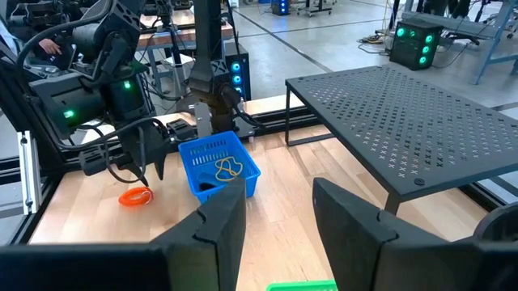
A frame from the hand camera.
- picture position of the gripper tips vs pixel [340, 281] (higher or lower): higher
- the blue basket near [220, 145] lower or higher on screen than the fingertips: higher
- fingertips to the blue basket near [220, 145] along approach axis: 41.2 cm
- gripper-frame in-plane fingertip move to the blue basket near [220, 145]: left by 8.9 cm, down by 14.0 cm
